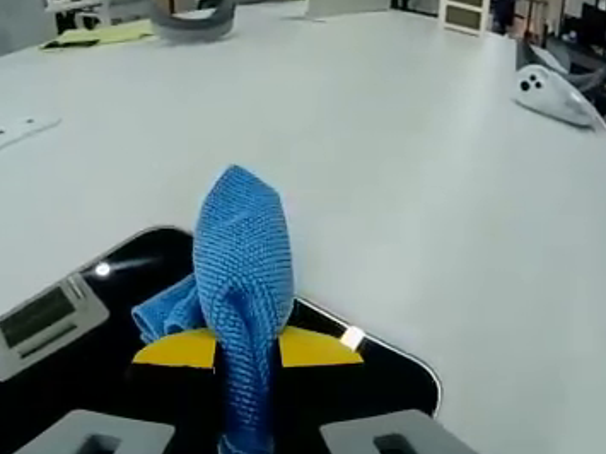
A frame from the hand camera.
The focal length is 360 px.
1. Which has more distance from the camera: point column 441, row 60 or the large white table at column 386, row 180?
I think point column 441, row 60.
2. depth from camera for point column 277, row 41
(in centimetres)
Maybe 59 cm.
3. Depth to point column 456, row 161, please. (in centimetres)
28 cm from the camera.
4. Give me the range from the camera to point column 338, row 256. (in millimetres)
Estimated at 186 mm.
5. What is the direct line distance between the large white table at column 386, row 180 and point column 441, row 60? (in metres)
They're about 0.48 m apart.
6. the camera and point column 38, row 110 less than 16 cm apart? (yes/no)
No.
